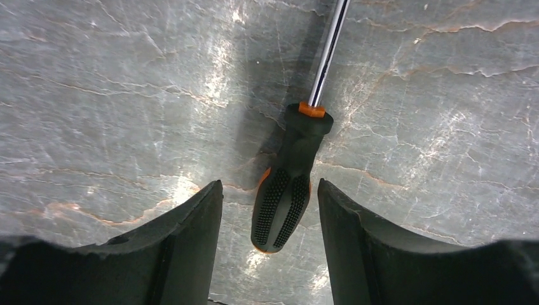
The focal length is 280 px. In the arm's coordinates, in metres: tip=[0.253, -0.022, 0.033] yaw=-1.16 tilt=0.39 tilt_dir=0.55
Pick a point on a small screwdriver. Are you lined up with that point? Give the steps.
Small screwdriver: at (283, 194)
Spot straight below the gripper: (270, 187)
Error right in the picture: about 0.008 m
Error up in the picture: about -0.002 m
Picture right, in the arm's axes = (cos(yaw), sin(yaw)) = (cos(-1.16), sin(-1.16)) = (0.399, -0.917)
Picture up, in the arm's axes = (-sin(yaw), cos(yaw)) = (0.917, 0.399)
Move = error right * picture right + error up * picture up = 0.008 * (0.399, -0.917) + (-0.002) * (0.917, 0.399) = (0.001, -0.008) m
New position = tip + move = (0.253, -0.022) + (0.001, -0.008) = (0.254, -0.030) m
Distance to move = sqrt(0.001^2 + (-0.008)^2) = 0.008 m
Lined up (within 0.02 m)? 0.008 < 0.02, so yes
